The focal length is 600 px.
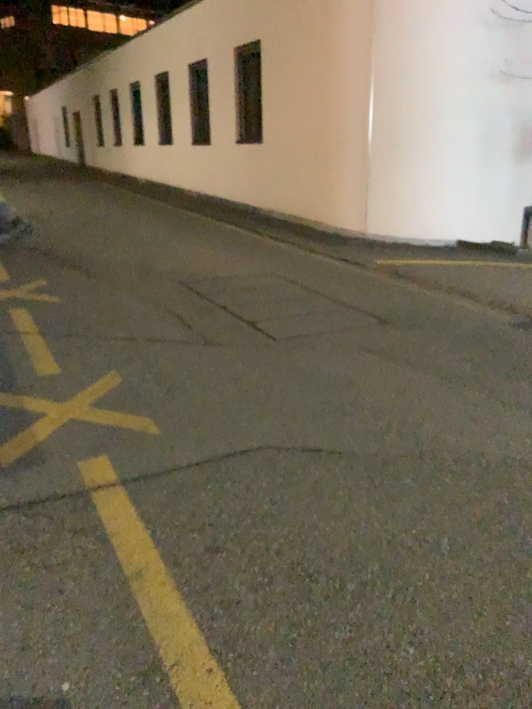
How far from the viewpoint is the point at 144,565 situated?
7.37 ft

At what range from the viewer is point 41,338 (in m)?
4.68

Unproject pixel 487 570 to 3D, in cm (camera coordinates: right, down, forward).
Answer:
(84, 85, 225)

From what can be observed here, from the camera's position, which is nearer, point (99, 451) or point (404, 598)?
point (404, 598)

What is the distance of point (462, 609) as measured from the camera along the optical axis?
81.4 inches

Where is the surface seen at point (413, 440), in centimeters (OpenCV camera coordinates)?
(81, 51, 324)

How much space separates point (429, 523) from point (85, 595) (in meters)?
1.41

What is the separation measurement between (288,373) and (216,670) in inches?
96.2

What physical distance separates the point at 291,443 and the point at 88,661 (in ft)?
5.20

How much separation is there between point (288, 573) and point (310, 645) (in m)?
0.33

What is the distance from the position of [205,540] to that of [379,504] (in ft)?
2.64

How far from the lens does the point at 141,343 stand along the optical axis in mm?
4605

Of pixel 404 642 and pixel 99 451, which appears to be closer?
pixel 404 642

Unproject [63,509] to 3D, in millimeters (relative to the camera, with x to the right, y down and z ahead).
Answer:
(-867, 703, 2566)

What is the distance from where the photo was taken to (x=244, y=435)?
3.27 metres

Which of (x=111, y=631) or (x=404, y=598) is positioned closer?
(x=111, y=631)

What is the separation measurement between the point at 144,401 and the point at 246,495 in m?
1.16

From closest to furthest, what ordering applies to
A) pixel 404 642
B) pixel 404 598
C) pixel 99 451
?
pixel 404 642
pixel 404 598
pixel 99 451

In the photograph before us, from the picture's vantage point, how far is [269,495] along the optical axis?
2719 millimetres

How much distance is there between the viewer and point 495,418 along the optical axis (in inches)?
139

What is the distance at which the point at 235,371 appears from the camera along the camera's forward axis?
4.13m

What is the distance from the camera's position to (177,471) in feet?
9.56

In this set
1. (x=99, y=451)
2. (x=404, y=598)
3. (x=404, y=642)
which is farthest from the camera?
(x=99, y=451)
